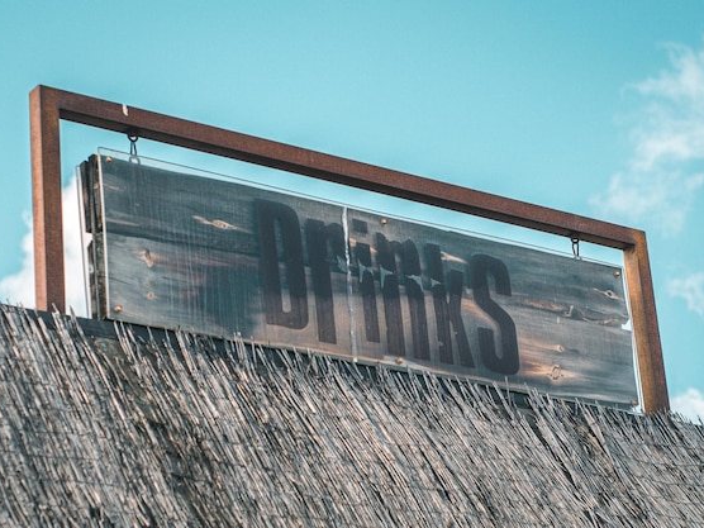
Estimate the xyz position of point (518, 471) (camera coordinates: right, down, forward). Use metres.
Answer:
(0.69, 0.86, 6.06)

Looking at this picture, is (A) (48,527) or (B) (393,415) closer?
(A) (48,527)

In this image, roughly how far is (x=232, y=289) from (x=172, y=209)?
1.33ft

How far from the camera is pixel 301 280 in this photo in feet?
20.6

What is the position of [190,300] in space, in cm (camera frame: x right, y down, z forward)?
(-64, 15, 584)

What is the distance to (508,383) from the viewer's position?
270 inches

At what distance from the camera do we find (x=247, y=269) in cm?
610

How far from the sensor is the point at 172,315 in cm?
575

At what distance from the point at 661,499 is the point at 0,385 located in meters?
3.10

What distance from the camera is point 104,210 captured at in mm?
5725

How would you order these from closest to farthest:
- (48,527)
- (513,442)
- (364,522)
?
(48,527)
(364,522)
(513,442)

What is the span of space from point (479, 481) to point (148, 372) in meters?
1.41

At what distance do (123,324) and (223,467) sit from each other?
834 mm

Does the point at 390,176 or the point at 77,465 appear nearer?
the point at 77,465

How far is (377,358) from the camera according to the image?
20.9 feet

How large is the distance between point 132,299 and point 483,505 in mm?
1568

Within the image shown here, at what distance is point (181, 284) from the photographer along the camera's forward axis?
19.2 ft

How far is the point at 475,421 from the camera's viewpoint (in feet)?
20.6

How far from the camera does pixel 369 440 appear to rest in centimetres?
565

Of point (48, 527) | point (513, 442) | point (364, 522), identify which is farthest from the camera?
point (513, 442)

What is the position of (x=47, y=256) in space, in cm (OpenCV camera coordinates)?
(-115, -3, 557)

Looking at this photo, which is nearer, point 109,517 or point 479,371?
point 109,517

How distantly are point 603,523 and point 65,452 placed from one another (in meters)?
2.45
